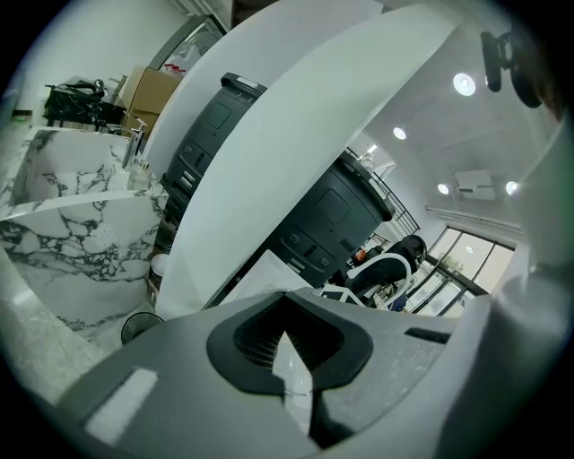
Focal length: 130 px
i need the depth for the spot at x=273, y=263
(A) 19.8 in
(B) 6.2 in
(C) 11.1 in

A

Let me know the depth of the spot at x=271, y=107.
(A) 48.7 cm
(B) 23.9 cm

B

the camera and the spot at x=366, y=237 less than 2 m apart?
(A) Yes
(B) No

A

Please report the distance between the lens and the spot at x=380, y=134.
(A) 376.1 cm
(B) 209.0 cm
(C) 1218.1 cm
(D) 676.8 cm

A

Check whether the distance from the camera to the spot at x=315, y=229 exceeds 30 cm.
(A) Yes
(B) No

A

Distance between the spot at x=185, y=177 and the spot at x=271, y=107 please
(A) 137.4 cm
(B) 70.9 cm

B

